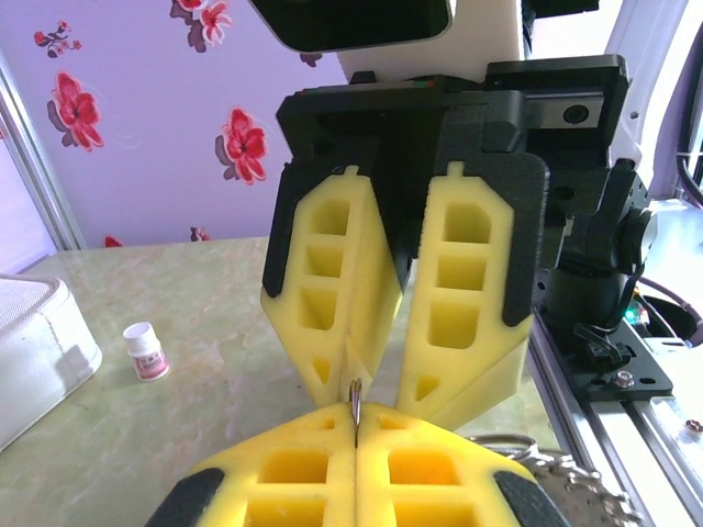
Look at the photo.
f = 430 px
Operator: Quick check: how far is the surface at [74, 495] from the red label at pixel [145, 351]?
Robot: About 4.9 in
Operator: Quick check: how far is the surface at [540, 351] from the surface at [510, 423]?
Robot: About 3.4 in
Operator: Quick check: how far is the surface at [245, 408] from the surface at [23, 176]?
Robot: About 24.9 in
